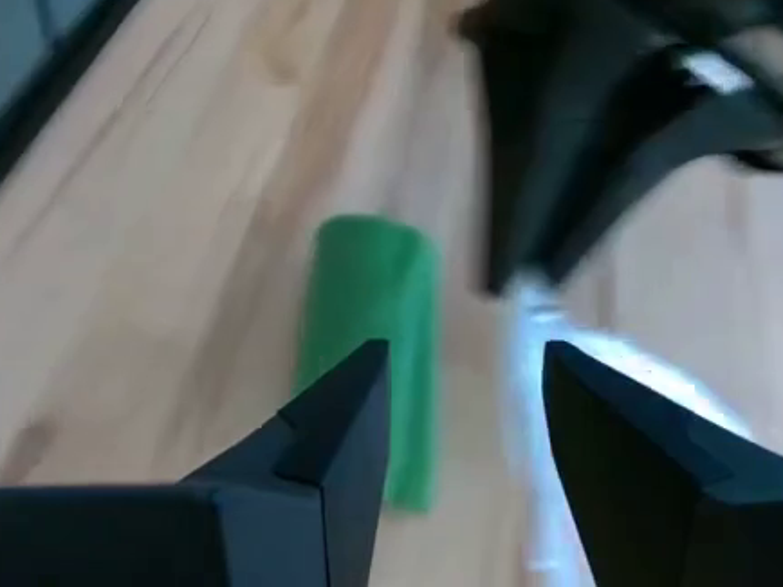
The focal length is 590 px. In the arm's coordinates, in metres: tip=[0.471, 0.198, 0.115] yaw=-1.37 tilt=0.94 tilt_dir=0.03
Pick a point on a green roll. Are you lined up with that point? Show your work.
Green roll: pixel (372, 297)
Where the gripper would land, going straight down: (365, 492)
Offset right in the image ≈ -0.006 m
Offset up in the image ≈ 0.059 m
Image right, in the arm's axes = (cos(yaw), sin(yaw)) = (cos(-1.37), sin(-1.37)) = (0.199, -0.980)
Image up, in the arm's axes = (-sin(yaw), cos(yaw)) = (0.980, 0.199)
Move = offset right * image right + offset up * image up = -0.006 * (0.199, -0.980) + 0.059 * (0.980, 0.199) = (0.057, 0.018) m
Target = tip + move = (0.471, 0.198) + (0.057, 0.018) = (0.528, 0.216) m
Length of the move = sqrt(0.057^2 + 0.018^2) = 0.060 m
Lined up (within 0.02 m)? 0.060 >= 0.02, so no
